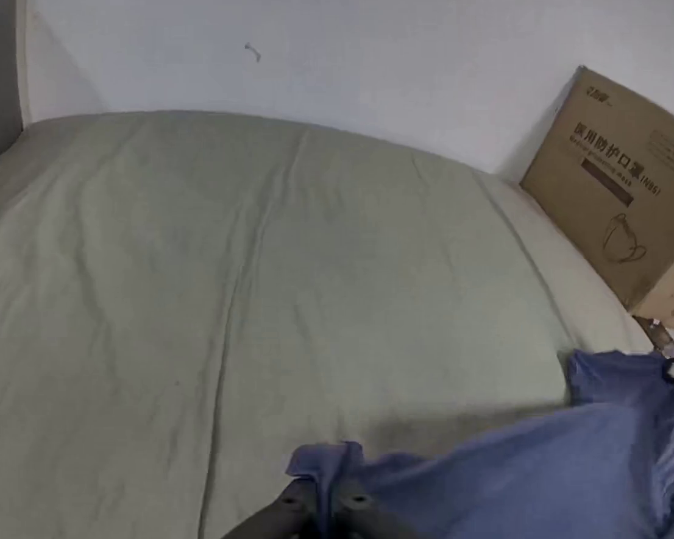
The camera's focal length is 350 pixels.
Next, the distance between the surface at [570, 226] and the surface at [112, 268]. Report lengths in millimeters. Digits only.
1105
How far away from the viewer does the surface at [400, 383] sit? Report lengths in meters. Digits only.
0.312
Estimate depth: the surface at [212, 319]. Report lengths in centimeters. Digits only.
31.0
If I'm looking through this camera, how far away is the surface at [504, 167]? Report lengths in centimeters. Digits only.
106.7
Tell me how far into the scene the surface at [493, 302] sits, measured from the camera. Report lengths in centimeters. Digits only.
46.7
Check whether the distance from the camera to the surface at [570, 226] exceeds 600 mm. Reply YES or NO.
YES
